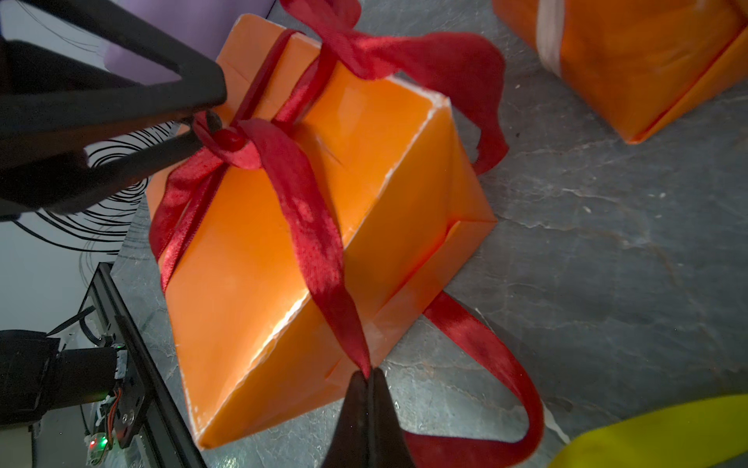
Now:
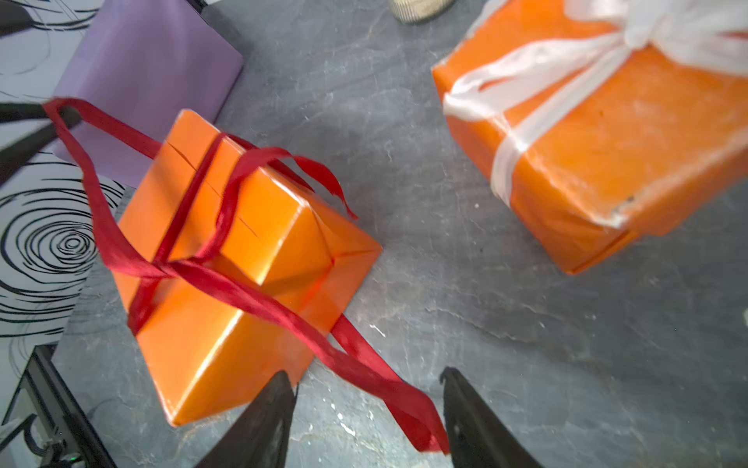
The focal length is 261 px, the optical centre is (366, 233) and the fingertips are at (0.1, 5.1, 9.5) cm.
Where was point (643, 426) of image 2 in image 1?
[720, 321]
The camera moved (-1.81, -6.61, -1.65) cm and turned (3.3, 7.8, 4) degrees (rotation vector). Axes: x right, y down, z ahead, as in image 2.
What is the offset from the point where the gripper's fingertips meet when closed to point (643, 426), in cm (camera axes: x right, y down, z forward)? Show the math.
Match in image 1: (720, 321)
Lens distortion: small
With the camera's turn undone = (720, 321) rotated by (-3.3, -7.8, -4) degrees = (644, 303)
Parallax in y = 303 − 426 = -123 px
Pixels from centre = 303 − 233 = 70 px
Depth = (focal length × move down − pixels from centre × move ahead) / parallax = (261 × (-6.61) − 70 × (-1.65)) / (-123) = (-1725.21 − (-115.5)) / (-123) = -1609.71 / (-123) = 13.1 cm
Right of the camera ≈ 14.0 cm
Down from the camera ≈ 9.1 cm
Offset = (right, down, depth) − fingertips = (14.0, 9.1, 13.1) − (0.1, 5.1, 9.5) = (13.9, 4.0, 3.6) cm
Would closing now pinch that exact spot? no
